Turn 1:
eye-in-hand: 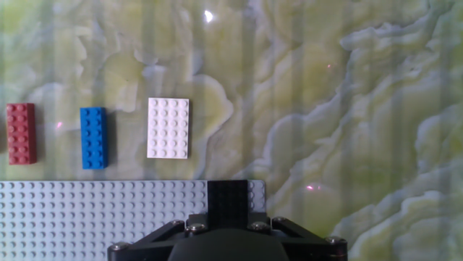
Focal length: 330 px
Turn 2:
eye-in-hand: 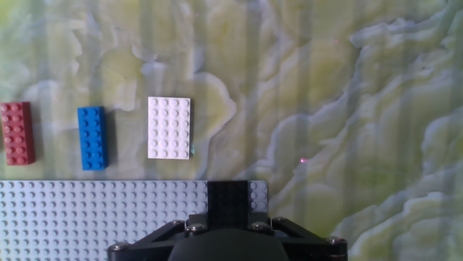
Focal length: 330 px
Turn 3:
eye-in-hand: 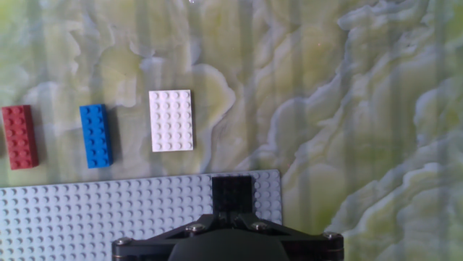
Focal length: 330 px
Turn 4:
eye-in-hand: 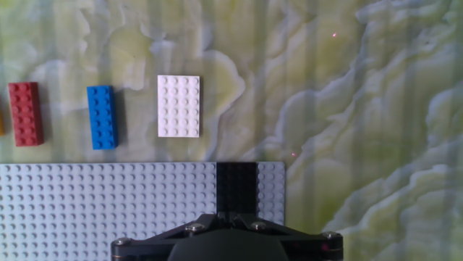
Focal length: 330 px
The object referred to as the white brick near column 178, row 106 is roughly 4.7 centimeters long.
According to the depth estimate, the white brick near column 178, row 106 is 25.4 centimeters from the camera.
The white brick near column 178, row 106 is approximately 3.2 centimeters in width.
